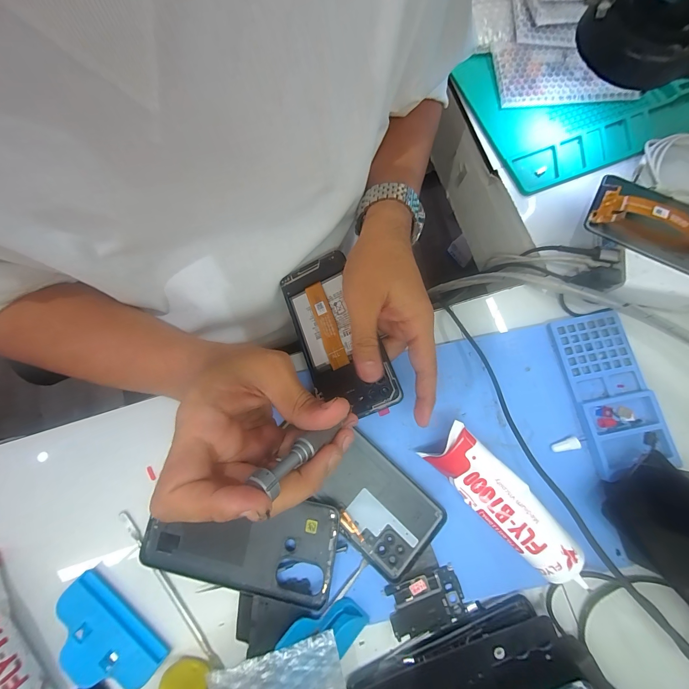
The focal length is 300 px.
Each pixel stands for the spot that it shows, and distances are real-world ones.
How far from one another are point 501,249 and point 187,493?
410 millimetres

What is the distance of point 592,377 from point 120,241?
42.7 centimetres

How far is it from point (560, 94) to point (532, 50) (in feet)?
0.203

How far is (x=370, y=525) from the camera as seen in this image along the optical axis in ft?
0.880

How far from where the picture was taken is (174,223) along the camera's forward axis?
232 mm

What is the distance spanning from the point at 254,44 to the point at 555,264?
32.8cm

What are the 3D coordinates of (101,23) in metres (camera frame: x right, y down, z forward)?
(-0.102, -0.134, 0.126)

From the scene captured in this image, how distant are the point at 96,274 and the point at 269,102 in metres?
0.196

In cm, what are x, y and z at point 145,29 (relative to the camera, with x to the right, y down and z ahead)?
(-8.8, -13.9, 13.3)

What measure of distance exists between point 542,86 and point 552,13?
78 mm

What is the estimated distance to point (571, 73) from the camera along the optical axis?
1.160ft

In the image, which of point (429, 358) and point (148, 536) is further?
point (148, 536)

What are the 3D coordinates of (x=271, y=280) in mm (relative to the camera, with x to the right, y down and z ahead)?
(-76, -67, 313)

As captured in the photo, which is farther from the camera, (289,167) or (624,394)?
(624,394)

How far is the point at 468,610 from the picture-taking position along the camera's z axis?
260mm

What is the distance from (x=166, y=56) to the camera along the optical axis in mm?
143

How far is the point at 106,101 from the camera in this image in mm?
149

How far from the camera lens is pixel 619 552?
0.869 feet

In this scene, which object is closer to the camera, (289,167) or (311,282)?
(289,167)

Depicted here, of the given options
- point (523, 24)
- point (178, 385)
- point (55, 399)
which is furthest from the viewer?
point (55, 399)

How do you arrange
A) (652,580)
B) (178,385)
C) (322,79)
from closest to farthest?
(322,79) < (178,385) < (652,580)

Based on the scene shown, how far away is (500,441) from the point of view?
0.935 ft

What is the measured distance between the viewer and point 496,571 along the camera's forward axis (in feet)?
0.857
